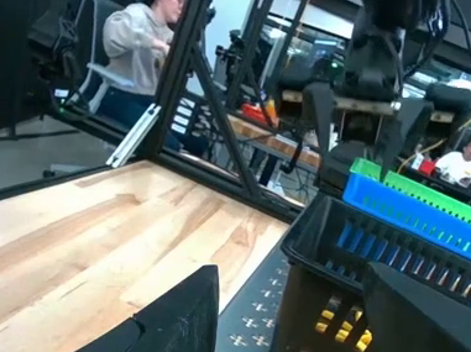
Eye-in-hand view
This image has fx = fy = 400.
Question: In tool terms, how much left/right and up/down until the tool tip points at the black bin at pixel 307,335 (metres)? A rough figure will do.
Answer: Roughly 0.01 m to the right and 0.03 m down.

